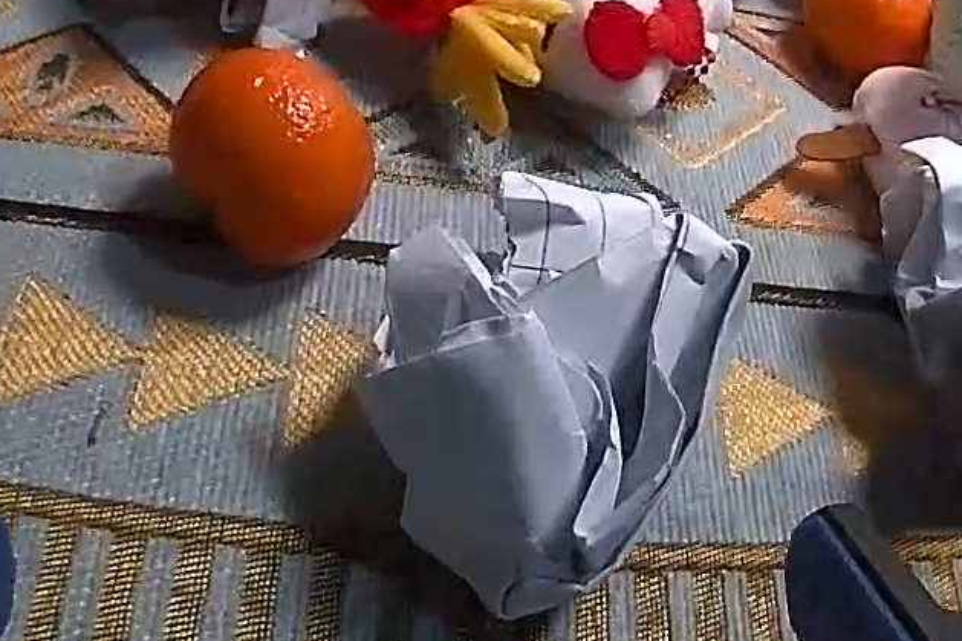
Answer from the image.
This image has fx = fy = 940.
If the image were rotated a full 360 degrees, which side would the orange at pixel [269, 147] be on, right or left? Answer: Left
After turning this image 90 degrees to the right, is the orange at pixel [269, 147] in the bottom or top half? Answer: Top
